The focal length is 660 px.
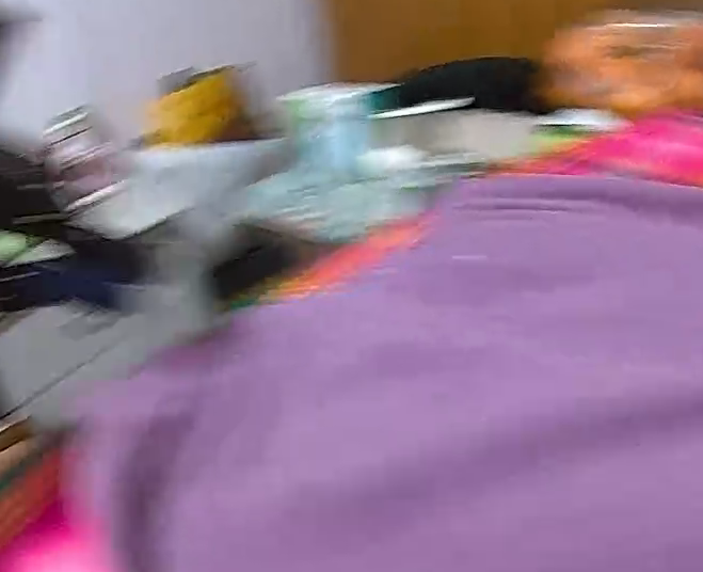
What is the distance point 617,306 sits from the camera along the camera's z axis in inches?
11.34

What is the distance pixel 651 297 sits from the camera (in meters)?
0.291

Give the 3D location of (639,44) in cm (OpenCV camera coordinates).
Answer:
(37.8, -36.6, 83.2)

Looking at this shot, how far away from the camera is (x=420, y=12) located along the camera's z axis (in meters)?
1.333

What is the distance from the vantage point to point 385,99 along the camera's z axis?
0.918m

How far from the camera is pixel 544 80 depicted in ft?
3.208

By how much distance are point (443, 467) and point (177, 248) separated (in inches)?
35.70

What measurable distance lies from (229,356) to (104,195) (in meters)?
0.953

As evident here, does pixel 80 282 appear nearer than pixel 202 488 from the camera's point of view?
No

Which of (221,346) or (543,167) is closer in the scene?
(221,346)

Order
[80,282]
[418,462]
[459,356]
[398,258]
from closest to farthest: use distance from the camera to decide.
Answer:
1. [418,462]
2. [459,356]
3. [80,282]
4. [398,258]

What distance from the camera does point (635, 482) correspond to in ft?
0.633

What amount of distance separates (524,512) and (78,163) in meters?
1.211

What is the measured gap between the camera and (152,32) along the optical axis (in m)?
1.389

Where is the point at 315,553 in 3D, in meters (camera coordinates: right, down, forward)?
(-0.014, 0.085, 0.200)

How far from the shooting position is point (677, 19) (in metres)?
0.803

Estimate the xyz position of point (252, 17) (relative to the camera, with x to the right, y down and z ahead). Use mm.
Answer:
(-276, -667, 1525)

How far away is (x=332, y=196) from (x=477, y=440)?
2.265 ft

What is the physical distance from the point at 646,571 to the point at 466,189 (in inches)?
12.26

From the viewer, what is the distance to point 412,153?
2.439ft

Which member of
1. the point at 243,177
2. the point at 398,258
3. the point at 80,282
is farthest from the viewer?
the point at 243,177

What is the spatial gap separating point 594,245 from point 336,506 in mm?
211

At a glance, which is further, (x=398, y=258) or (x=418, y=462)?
(x=398, y=258)
